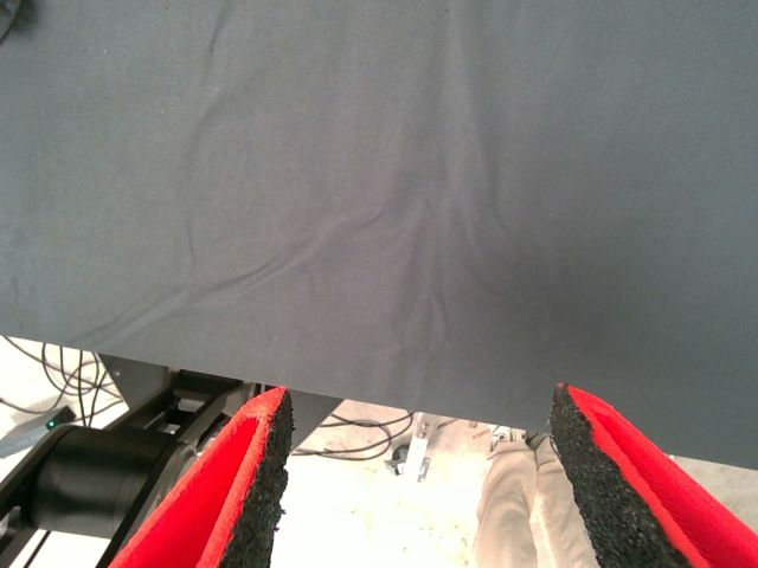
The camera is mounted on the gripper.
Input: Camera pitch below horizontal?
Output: 69°.
